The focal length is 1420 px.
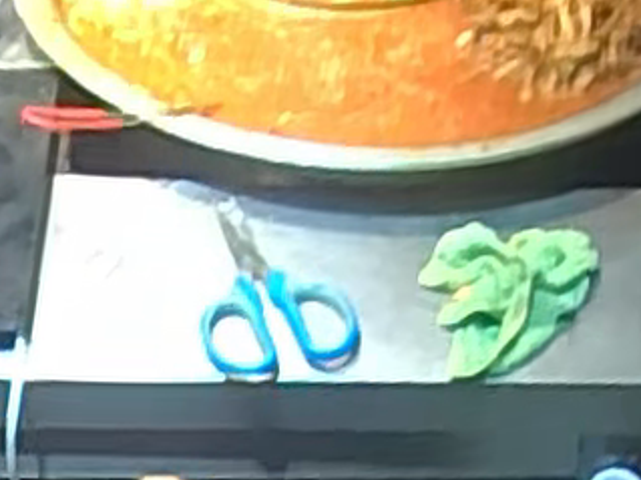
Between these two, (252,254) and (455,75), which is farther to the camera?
(455,75)

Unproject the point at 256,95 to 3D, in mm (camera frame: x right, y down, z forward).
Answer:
(-49, -109, 1072)

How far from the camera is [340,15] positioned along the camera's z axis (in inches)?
46.12

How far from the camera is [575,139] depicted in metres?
1.026

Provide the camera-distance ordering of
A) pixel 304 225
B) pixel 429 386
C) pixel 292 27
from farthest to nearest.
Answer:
pixel 292 27 → pixel 304 225 → pixel 429 386

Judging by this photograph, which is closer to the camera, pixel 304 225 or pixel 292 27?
pixel 304 225

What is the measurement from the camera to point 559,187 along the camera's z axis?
1037 millimetres

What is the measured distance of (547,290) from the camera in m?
0.930

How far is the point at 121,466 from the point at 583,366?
0.312 metres

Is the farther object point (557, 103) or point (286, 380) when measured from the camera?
point (557, 103)

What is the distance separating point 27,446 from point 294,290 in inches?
8.02

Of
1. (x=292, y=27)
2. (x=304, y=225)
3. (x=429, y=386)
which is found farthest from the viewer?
(x=292, y=27)

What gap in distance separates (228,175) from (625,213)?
29.2 cm

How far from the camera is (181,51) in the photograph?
1.122 meters

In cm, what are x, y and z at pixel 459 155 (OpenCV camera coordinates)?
(9.7, -5.9, 100.3)

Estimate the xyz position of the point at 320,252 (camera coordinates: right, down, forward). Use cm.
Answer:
(0.0, 0.8, 101.1)

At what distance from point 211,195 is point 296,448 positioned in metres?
0.207

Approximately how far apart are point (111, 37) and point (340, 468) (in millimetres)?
377

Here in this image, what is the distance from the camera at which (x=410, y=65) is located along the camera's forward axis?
1111mm

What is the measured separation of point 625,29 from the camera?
43.64 inches

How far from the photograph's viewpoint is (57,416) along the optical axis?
0.914 m

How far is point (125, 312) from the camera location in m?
0.957

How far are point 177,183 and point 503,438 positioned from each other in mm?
304
